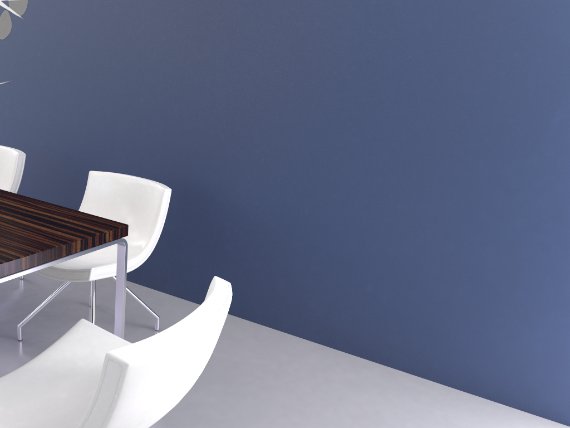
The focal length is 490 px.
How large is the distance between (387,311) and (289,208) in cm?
75

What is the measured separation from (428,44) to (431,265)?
3.41 feet

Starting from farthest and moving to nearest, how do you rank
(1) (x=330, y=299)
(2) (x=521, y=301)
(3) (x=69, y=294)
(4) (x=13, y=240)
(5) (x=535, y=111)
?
(3) (x=69, y=294), (1) (x=330, y=299), (2) (x=521, y=301), (5) (x=535, y=111), (4) (x=13, y=240)

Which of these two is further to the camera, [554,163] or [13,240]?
[554,163]

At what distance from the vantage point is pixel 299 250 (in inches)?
107

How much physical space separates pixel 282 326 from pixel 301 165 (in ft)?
3.07

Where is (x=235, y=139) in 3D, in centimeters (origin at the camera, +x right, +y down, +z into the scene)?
(-27, -41, 273)

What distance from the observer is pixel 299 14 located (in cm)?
246

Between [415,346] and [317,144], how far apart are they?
3.79ft

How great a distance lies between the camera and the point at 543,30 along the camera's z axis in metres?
2.05

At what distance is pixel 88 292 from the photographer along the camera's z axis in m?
3.03

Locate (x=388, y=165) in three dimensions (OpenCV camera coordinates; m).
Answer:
(0.51, -0.24, 2.42)

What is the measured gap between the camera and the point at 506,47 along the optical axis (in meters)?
2.12

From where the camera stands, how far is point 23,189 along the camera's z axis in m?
3.50

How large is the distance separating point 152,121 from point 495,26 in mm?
1895

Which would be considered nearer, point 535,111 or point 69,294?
point 535,111

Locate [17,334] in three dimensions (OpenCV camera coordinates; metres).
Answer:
(-1.35, 0.61, 2.49)

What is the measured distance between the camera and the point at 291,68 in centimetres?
253

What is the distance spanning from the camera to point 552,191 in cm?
215

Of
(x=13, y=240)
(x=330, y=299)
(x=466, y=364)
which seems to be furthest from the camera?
(x=330, y=299)

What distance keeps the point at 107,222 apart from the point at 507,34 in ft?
6.01

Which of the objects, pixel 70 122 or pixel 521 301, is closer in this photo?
pixel 521 301

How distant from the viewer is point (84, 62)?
10.0ft
